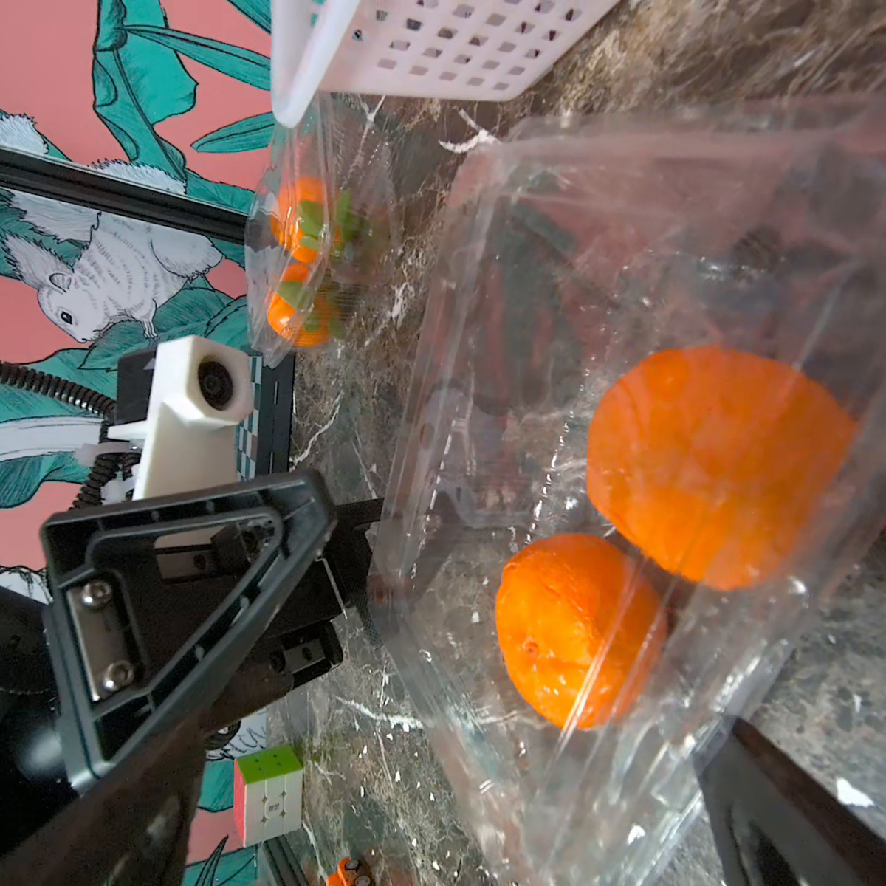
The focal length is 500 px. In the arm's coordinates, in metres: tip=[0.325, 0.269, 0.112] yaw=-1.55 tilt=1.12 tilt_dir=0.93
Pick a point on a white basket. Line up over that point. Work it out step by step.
White basket: at (474, 50)
Spot straight below the gripper: (740, 664)
Gap right in the picture ≈ -0.058 m
Gap up in the picture ≈ 0.205 m
Picture right, in the arm's axes = (cos(yaw), sin(yaw)) = (cos(-1.55), sin(-1.55)) = (0.021, -1.000)
Picture up, in the arm's axes = (-sin(yaw), cos(yaw)) = (1.000, 0.021)
Move = gap right * picture right + gap up * picture up = -0.058 * (0.021, -1.000) + 0.205 * (1.000, 0.021) = (0.204, 0.062) m
Goal = tip + move = (0.325, 0.269) + (0.204, 0.062) = (0.529, 0.331) m
Distance to move = sqrt(0.204^2 + 0.062^2) = 0.213 m
Lined up before moving (within 0.02 m)? 0.213 >= 0.02, so no
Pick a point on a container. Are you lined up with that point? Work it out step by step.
Container: at (814, 238)
Spot straight below the gripper: (740, 664)
Gap right in the picture ≈ 0.028 m
Gap up in the picture ≈ 0.110 m
Picture right, in the arm's axes = (cos(yaw), sin(yaw)) = (cos(-1.55), sin(-1.55)) = (0.021, -1.000)
Picture up, in the arm's axes = (-sin(yaw), cos(yaw)) = (1.000, 0.021)
Move = gap right * picture right + gap up * picture up = 0.028 * (0.021, -1.000) + 0.110 * (1.000, 0.021) = (0.111, -0.026) m
Goal = tip + move = (0.325, 0.269) + (0.111, -0.026) = (0.436, 0.243) m
Distance to move = sqrt(0.111^2 + (-0.026)^2) = 0.114 m
Lined up (within 0.02 m)? 0.114 >= 0.02, so no
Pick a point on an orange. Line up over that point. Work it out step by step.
Orange: at (568, 582)
Spot straight below the gripper: (740, 664)
Gap right in the picture ≈ -0.027 m
Gap up in the picture ≈ 0.022 m
Picture right, in the arm's axes = (cos(yaw), sin(yaw)) = (cos(-1.55), sin(-1.55)) = (0.021, -1.000)
Picture up, in the arm's axes = (-sin(yaw), cos(yaw)) = (1.000, 0.021)
Move = gap right * picture right + gap up * picture up = -0.027 * (0.021, -1.000) + 0.022 * (1.000, 0.021) = (0.021, 0.027) m
Goal = tip + move = (0.325, 0.269) + (0.021, 0.027) = (0.346, 0.296) m
Distance to move = sqrt(0.021^2 + 0.027^2) = 0.034 m
Lined up before moving (within 0.02 m)? 0.034 >= 0.02, so no
